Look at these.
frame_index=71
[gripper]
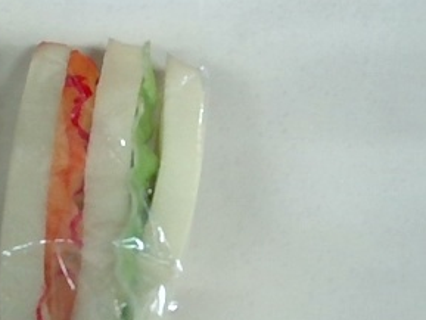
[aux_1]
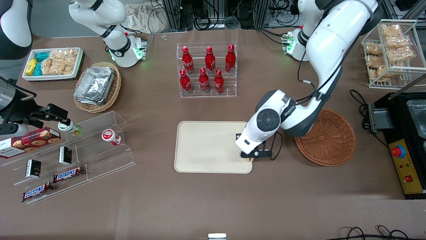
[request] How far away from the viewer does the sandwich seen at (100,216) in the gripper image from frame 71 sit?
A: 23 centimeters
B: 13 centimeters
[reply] B
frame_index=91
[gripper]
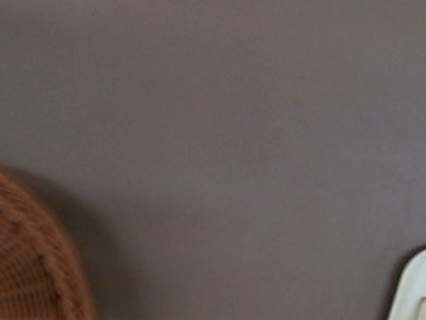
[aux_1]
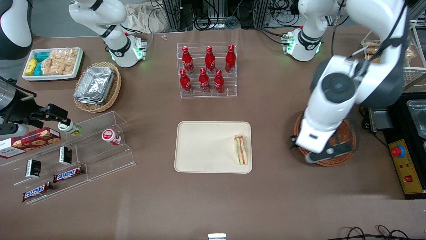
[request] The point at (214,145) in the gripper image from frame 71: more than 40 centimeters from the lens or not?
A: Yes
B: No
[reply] B
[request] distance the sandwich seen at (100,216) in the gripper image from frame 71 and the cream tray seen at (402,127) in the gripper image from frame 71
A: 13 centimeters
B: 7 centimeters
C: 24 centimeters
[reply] A
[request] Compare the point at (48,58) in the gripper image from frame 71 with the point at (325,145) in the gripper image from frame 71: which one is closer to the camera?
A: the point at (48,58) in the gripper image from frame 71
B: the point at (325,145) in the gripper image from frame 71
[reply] A
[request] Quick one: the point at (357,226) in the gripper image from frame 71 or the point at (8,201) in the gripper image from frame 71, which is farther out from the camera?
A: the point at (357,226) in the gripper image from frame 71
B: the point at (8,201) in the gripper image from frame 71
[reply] A
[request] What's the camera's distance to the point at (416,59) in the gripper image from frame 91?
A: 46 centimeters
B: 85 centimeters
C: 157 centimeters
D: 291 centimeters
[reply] A
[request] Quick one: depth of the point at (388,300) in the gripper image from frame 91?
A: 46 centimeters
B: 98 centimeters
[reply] A
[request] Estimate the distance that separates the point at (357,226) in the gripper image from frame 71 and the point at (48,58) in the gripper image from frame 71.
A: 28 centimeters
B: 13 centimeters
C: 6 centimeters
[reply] B
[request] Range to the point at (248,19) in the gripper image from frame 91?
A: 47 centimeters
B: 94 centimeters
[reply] A
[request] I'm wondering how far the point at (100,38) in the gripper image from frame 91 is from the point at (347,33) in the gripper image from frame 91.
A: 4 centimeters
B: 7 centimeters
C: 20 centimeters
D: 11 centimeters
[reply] C
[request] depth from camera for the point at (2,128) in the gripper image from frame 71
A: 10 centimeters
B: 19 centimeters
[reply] B
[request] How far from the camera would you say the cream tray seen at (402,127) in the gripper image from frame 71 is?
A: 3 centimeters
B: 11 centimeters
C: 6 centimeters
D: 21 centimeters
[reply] D
